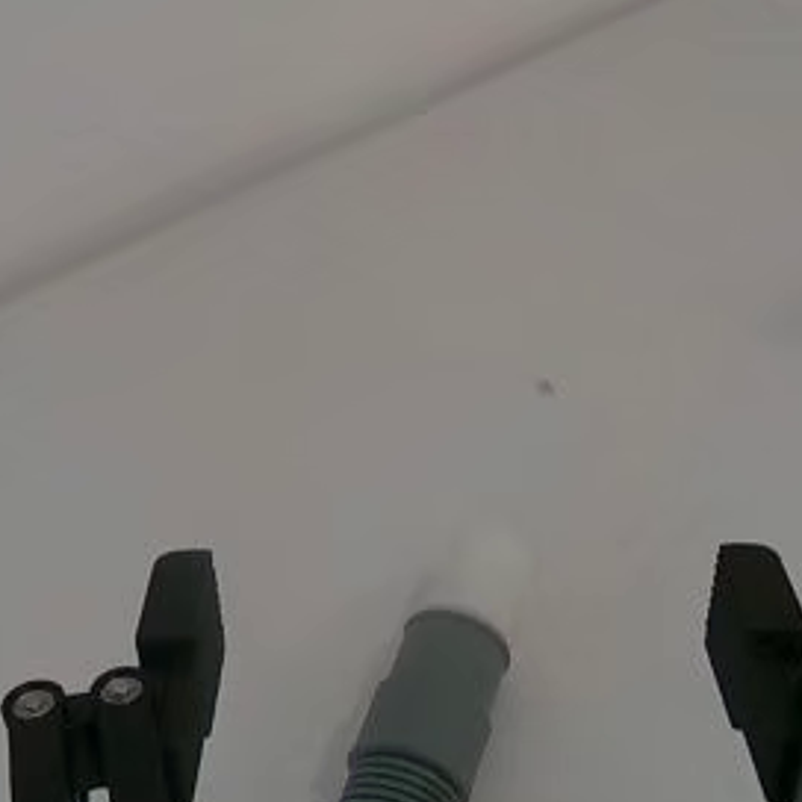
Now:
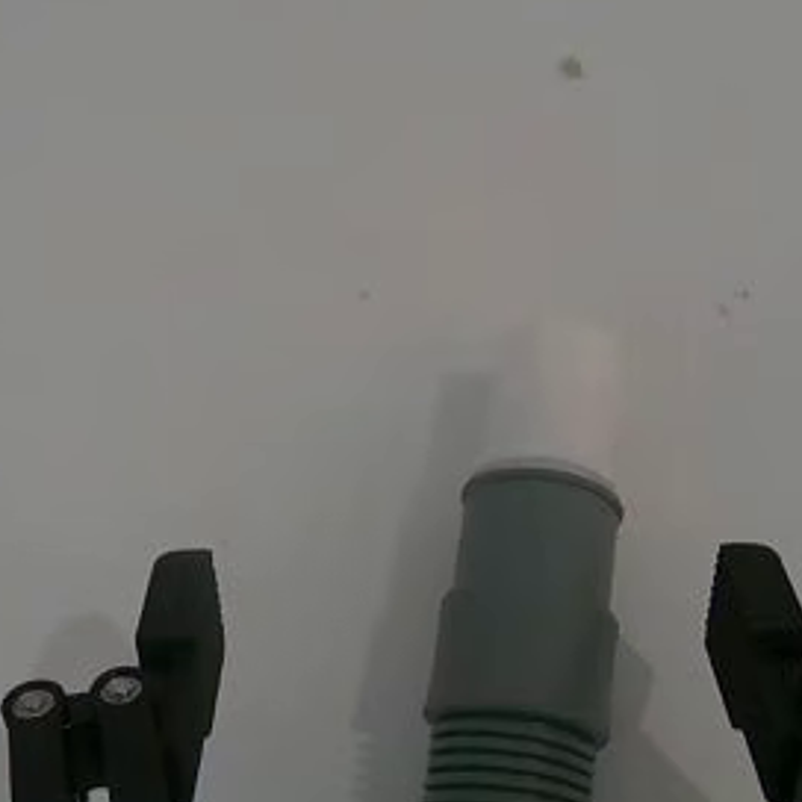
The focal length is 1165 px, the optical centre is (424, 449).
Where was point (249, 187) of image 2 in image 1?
[331, 460]
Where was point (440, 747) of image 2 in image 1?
[366, 771]
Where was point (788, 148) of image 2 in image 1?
[699, 447]
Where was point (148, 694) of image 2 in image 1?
on the gripper
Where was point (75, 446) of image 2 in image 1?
hidden
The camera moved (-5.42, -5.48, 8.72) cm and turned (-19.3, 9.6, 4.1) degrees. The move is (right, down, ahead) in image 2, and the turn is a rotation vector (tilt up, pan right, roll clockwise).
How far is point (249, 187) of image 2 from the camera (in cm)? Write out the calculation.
Same point in image 1: (331, 460)
Lens distortion: small
Corrected for the turn = (331, 460) rotated by (19.3, -9.6, -4.1) degrees = (103, 62)
Parallax in x = 103 - 249 = -146 px
Pixels from centre = 103 - 424 = -321 px
Depth = (focal length * move right - pixels from centre * move ahead) / parallax = (1165 * (-5.42) - (-321) * 8.72) / (-146) = (-6314.3 - (-2799.12)) / (-146) = -3515.18 / (-146) = 24.1 cm
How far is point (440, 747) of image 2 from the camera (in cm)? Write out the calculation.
Same point in image 1: (366, 771)
Lens distortion: small
Corrected for the turn = (366, 771) rotated by (19.3, -9.6, -4.1) degrees = (180, 383)
Parallax in y = 383 - 747 = -364 px
Pixels from centre = 383 - 449 = -66 px
Depth = (focal length * move down - pixels from centre * move ahead) / parallax = (1165 * (-5.48) - (-66) * 8.72) / (-364) = (-6384.2 - (-575.52)) / (-364) = -5808.68 / (-364) = 16.0 cm
